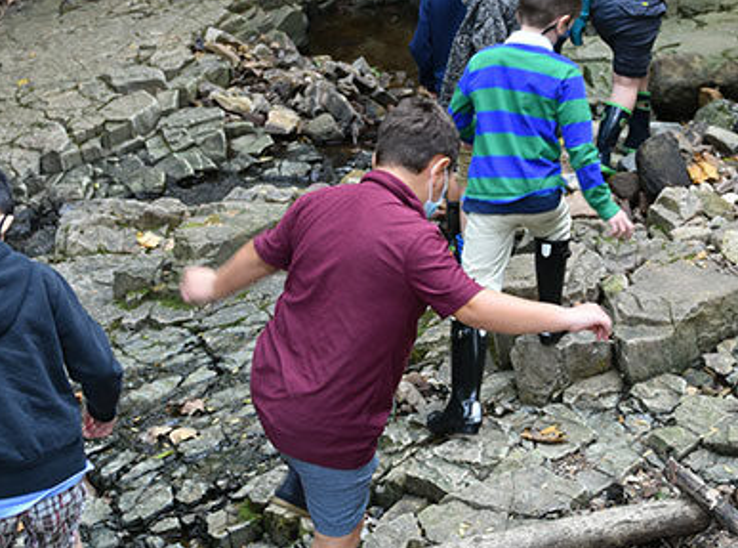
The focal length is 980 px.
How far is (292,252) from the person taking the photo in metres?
2.97

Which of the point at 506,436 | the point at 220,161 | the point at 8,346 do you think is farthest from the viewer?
the point at 220,161

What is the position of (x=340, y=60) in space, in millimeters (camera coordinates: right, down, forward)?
(-289, -2155, 9798)

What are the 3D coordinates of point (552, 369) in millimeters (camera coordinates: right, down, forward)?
(845, 439, 4519)

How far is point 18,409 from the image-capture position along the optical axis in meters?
2.73

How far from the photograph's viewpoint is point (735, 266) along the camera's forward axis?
4.86 m

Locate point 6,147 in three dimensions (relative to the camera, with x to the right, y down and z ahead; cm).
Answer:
(-281, -98, 758)

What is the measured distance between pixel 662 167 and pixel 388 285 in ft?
11.6

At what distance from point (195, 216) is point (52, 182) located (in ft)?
4.67

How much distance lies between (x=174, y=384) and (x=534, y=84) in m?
2.54

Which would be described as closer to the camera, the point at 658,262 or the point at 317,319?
the point at 317,319

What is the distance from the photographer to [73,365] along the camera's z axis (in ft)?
9.57

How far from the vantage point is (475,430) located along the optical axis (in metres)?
4.36

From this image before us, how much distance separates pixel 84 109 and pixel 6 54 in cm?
140

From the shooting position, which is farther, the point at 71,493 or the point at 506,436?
the point at 506,436

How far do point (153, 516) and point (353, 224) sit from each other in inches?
86.3

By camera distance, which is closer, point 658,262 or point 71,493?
point 71,493

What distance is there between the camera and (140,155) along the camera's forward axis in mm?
7732

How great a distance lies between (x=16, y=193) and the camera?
7349 mm

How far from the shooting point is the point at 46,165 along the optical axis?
7496 mm

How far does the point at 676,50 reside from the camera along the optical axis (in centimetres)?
825

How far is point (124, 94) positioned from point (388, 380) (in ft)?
19.4

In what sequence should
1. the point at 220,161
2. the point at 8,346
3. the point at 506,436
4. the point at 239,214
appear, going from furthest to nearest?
the point at 220,161 → the point at 239,214 → the point at 506,436 → the point at 8,346
